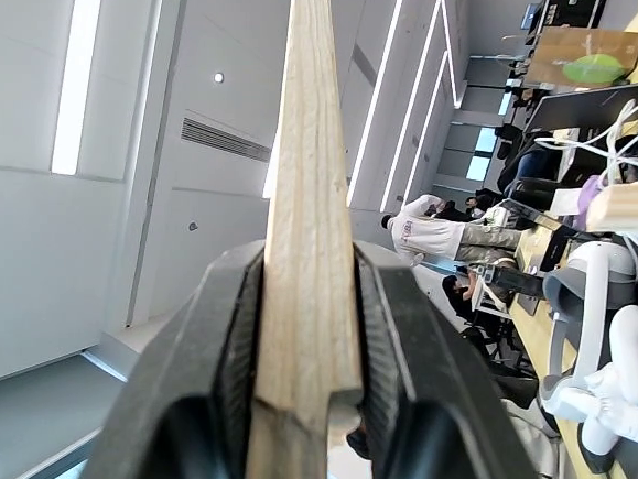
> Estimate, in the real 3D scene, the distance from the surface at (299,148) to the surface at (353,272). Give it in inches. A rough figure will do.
Approximately 2 in.
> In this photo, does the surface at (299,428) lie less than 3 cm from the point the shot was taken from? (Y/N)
N.
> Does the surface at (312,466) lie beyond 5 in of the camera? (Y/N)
N.
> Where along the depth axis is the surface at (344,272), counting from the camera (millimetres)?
Approximately 78 mm.
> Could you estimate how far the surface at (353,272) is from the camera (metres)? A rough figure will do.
Approximately 0.08 m.
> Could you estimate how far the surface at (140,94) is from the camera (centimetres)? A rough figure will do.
Approximately 193 cm.
